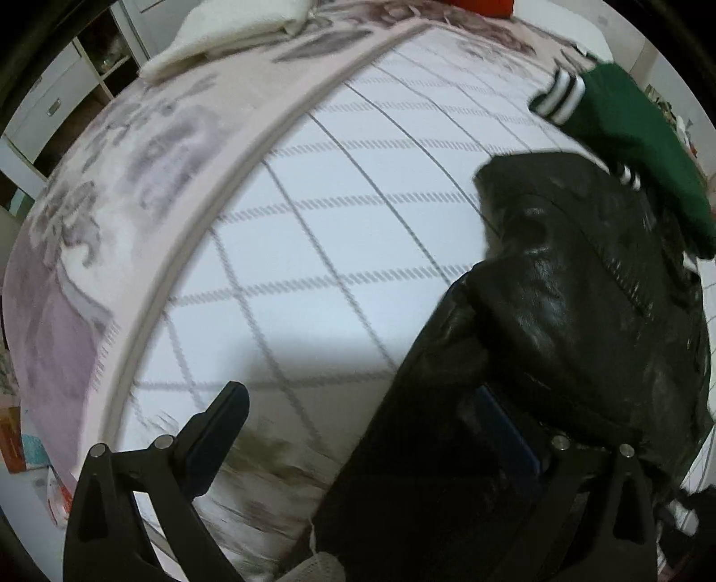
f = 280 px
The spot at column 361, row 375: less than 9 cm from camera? no
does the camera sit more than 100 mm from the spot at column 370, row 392 yes
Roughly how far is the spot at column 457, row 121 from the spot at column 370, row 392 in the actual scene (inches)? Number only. 10.7
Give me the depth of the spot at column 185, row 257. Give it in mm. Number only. 178
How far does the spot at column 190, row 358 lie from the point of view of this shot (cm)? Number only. 15.9
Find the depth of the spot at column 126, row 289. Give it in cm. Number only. 17.0
